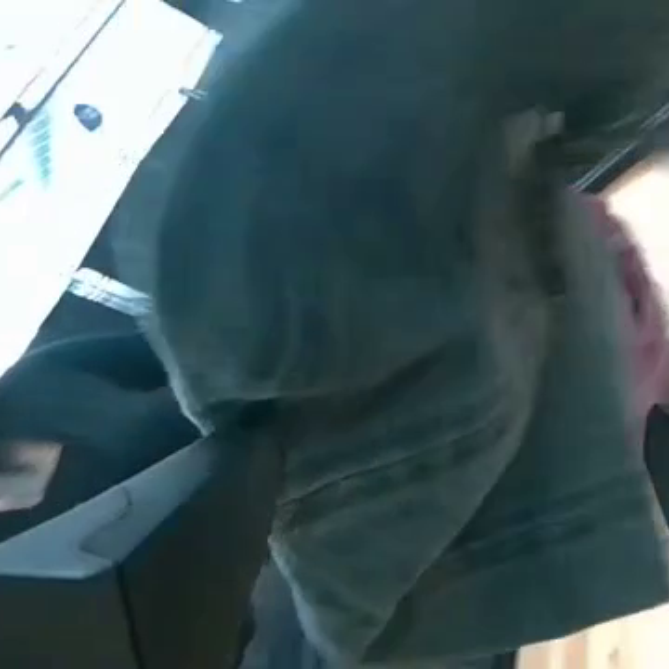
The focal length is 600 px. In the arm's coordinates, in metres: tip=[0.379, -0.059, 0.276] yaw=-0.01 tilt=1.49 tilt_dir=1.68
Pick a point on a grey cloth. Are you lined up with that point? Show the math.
Grey cloth: pixel (365, 257)
Spot straight below the gripper: (471, 439)
Gap right in the picture: about 0.019 m (measured in the arm's xy plane; from this camera angle, the point appears left of the landing spot)
Gap up in the picture: about 0.001 m
Picture right, in the arm's axes = (cos(yaw), sin(yaw)) = (cos(-0.01), sin(-0.01)) = (1.000, -0.010)
Picture up, in the arm's axes = (-sin(yaw), cos(yaw)) = (0.010, 1.000)
Move = gap right * picture right + gap up * picture up = 0.019 * (1.000, -0.010) + 0.001 * (0.010, 1.000) = (0.019, 0.001) m
New position = tip + move = (0.379, -0.059) + (0.019, 0.001) = (0.398, -0.058) m
Distance to move = sqrt(0.019^2 + 0.001^2) = 0.019 m
Lined up (within 0.02 m)? 0.019 < 0.02, so yes
